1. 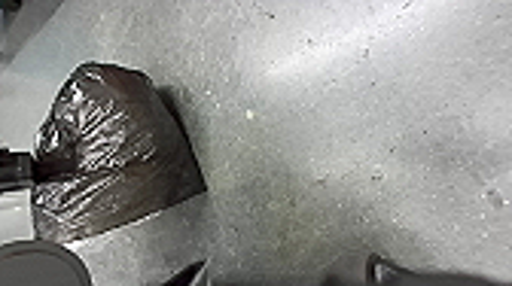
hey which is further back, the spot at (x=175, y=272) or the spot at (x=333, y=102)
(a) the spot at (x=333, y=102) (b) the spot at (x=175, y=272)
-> b
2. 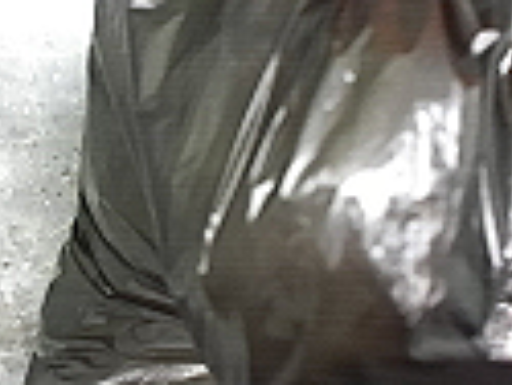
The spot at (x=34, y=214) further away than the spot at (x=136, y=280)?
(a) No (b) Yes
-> b
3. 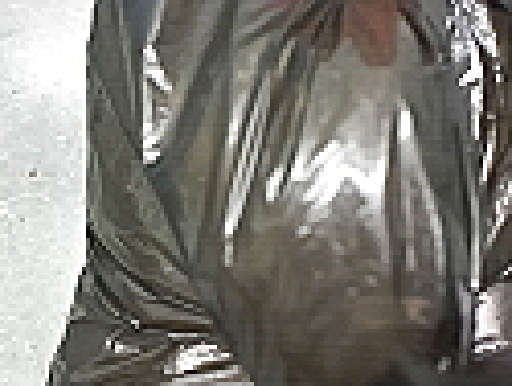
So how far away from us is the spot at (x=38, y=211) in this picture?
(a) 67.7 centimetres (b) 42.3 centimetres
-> a
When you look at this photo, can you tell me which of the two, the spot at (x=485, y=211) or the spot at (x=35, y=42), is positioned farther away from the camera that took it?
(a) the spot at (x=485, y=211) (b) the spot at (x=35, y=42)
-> b
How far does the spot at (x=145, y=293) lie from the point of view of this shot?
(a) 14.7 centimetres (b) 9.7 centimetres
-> a
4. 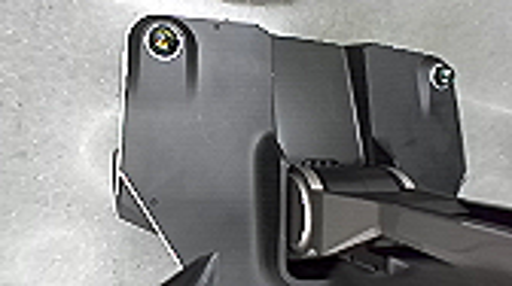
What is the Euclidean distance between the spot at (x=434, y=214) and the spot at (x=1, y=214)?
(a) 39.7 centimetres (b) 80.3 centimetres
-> b
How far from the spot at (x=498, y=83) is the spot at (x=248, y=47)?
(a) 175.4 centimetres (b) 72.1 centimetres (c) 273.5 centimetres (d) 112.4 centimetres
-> d
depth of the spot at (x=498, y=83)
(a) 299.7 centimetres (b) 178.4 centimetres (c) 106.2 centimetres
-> c
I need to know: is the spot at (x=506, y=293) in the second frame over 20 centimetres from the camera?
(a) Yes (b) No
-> b
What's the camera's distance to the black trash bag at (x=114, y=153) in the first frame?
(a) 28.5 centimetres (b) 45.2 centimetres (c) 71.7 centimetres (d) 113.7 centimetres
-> b
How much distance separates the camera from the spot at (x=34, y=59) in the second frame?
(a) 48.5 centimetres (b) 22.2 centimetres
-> b
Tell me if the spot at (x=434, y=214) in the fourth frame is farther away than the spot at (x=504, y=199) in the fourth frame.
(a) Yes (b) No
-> b
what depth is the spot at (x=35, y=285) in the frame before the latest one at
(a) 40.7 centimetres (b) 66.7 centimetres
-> b
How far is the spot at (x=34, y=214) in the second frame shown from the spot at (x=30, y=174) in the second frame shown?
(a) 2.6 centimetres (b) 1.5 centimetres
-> a
